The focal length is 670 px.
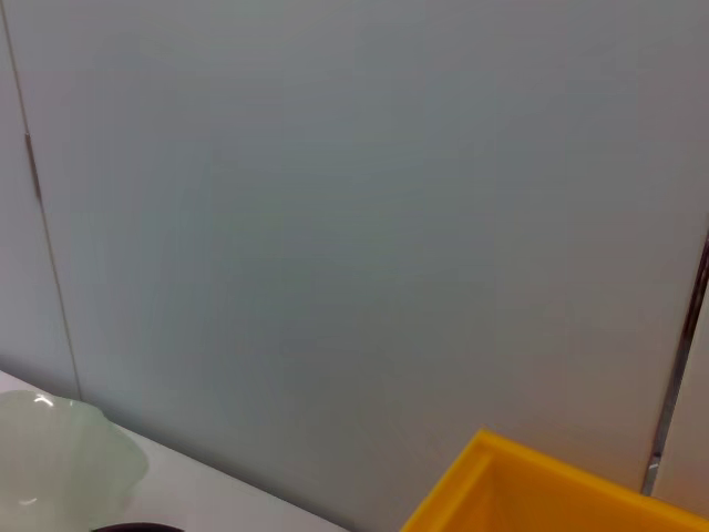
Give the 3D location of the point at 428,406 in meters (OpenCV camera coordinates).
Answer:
(0.035, 0.072, 0.348)

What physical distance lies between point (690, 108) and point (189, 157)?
246 millimetres

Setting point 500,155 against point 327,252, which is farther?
point 327,252

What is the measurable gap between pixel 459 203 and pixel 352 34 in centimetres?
8.7

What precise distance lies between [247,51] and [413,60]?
8.8 centimetres

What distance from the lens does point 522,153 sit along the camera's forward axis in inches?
10.91

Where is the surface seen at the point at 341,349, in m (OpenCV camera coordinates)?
(-0.011, 0.045, 0.363)

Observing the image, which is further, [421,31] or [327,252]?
[327,252]

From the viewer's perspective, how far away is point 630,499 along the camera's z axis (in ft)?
0.90

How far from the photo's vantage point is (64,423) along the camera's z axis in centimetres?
41.6

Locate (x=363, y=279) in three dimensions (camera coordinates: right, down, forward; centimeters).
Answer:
(0.1, 0.6, 33.9)

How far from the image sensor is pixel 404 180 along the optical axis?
30.8cm

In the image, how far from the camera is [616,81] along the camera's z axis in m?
0.25

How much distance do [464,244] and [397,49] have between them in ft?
0.30

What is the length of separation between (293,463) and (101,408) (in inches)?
6.95

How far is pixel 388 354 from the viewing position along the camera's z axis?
34.8cm

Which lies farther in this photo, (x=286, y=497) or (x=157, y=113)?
(x=286, y=497)

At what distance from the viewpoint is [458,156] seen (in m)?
0.29

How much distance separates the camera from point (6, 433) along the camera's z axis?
420mm

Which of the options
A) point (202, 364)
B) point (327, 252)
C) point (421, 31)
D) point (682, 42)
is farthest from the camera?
point (202, 364)

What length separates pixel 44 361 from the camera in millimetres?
522

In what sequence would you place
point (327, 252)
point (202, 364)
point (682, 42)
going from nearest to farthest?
point (682, 42) < point (327, 252) < point (202, 364)

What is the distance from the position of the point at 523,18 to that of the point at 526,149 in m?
0.05
